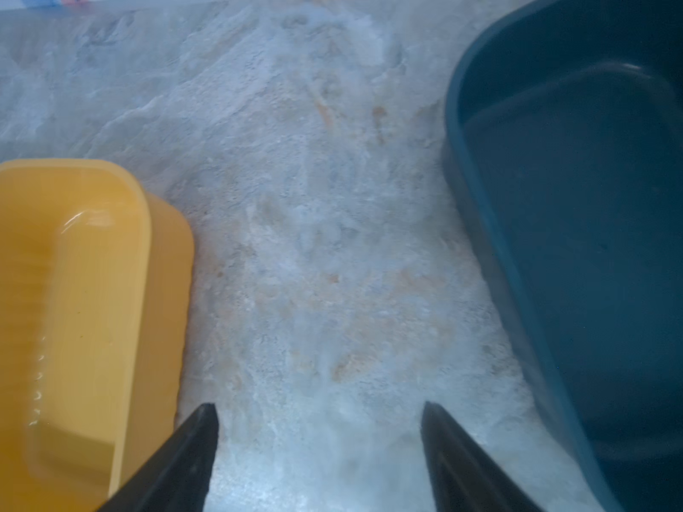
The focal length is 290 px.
From where this photo was taken, how far away is pixel (320, 183) in centimeters? Answer in JSON.
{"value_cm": 22.2}

How far is it from pixel (320, 183) over to pixel (412, 89) in centimeters? Answer in JSON.
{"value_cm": 9.6}

What's the straight distance from pixel (181, 449) over to pixel (243, 323) in centimeters? Answer in JSON.
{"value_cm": 15.1}

Length of the straight line joining pixel (57, 438) and pixel (423, 428) in centimeters? Answer in JSON.
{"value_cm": 30.7}

Which is farther away in this picture, pixel (423, 428) or pixel (181, 449)? Answer in JSON.
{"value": "pixel (423, 428)"}

